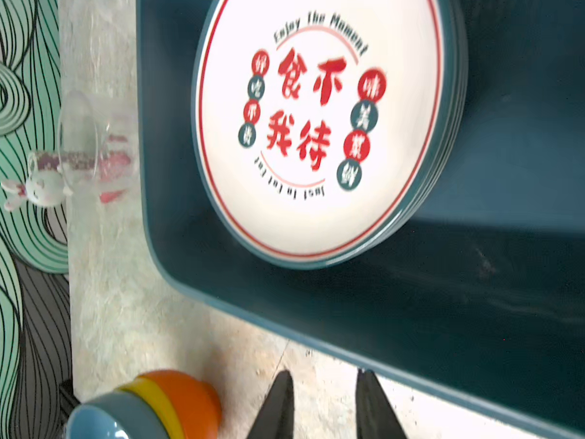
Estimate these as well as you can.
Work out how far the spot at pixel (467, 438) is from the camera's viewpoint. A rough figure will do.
8 inches.
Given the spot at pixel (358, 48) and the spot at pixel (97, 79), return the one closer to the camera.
The spot at pixel (358, 48).
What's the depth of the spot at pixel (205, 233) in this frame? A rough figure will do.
11 inches.
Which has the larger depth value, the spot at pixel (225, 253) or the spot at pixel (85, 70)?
The spot at pixel (85, 70).
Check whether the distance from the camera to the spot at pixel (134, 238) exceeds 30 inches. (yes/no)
No.
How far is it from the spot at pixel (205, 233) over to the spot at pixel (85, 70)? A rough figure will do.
14 inches.
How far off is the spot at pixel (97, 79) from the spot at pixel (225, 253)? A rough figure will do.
14 inches.
